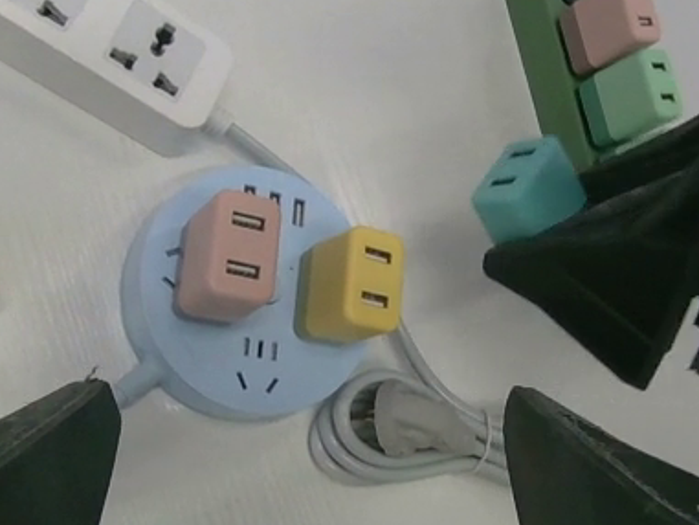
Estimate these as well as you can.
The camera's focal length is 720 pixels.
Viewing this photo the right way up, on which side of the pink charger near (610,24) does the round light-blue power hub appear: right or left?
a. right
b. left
b
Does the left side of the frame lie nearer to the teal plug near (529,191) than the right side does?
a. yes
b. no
b
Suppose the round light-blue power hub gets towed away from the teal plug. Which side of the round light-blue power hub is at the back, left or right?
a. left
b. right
b
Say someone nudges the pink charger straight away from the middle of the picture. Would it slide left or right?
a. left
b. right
b
